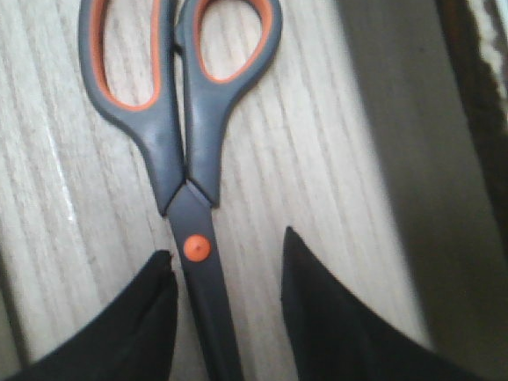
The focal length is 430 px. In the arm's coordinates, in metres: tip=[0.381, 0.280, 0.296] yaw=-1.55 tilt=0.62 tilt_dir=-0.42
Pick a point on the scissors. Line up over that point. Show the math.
Scissors: pixel (185, 180)
Going straight down, the gripper lands at: (197, 272)
Gap right in the picture ≈ -0.005 m
Gap up in the picture ≈ 0.034 m
Picture right, in the arm's axes = (cos(yaw), sin(yaw)) = (cos(-1.55), sin(-1.55)) = (0.021, -1.000)
Picture up, in the arm's axes = (-sin(yaw), cos(yaw)) = (1.000, 0.021)
Move = gap right × picture right + gap up × picture up = -0.005 × (0.021, -1.000) + 0.034 × (1.000, 0.021) = (0.034, 0.006) m
Target = tip + move = (0.381, 0.280) + (0.034, 0.006) = (0.415, 0.286) m
Length of the move = √(0.034² + 0.006²) = 0.035 m
Already lined up (within 0.02 m)? 0.035 ≥ 0.02, so no
